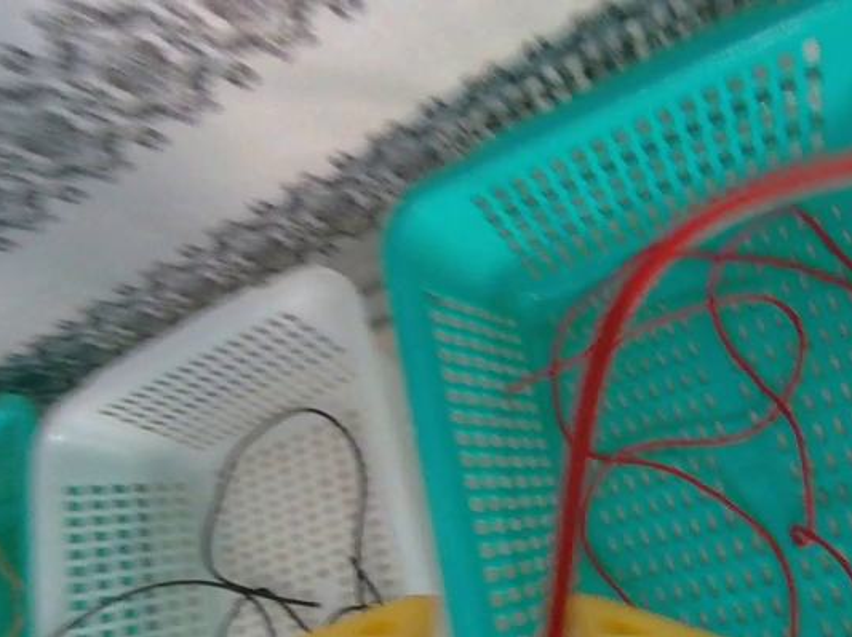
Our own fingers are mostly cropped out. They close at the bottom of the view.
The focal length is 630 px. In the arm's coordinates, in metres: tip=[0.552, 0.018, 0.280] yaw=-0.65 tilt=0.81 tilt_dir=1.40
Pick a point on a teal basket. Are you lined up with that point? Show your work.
Teal basket: at (512, 232)
Going straight down, the gripper lands at: (715, 569)
Gap right in the picture ≈ -0.082 m
Gap up in the picture ≈ 0.175 m
Picture right, in the arm's axes = (cos(yaw), sin(yaw)) = (cos(-0.65), sin(-0.65)) = (0.796, -0.605)
Picture up, in the arm's axes = (-sin(yaw), cos(yaw)) = (0.605, 0.796)
Move = gap right × picture right + gap up × picture up = -0.082 × (0.796, -0.605) + 0.175 × (0.605, 0.796) = (0.041, 0.189) m
Target = tip + move = (0.552, 0.018) + (0.041, 0.189) = (0.593, 0.207) m
Length of the move = √(0.041² + 0.189²) = 0.193 m
Lined up (within 0.02 m)? 0.193 ≥ 0.02, so no
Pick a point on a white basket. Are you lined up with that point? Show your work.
White basket: at (131, 451)
Going straight down, the gripper lands at: (715, 569)
Gap right in the picture ≈ -0.371 m
Gap up in the picture ≈ 0.076 m
Picture right, in the arm's axes = (cos(yaw), sin(yaw)) = (cos(-0.65), sin(-0.65)) = (0.796, -0.605)
Picture up, in the arm's axes = (-sin(yaw), cos(yaw)) = (0.605, 0.796)
Move = gap right × picture right + gap up × picture up = -0.371 × (0.796, -0.605) + 0.076 × (0.605, 0.796) = (-0.249, 0.285) m
Target = tip + move = (0.552, 0.018) + (-0.249, 0.285) = (0.303, 0.303) m
Length of the move = √((-0.249)² + 0.285²) = 0.378 m
Lined up (within 0.02 m)? 0.378 ≥ 0.02, so no
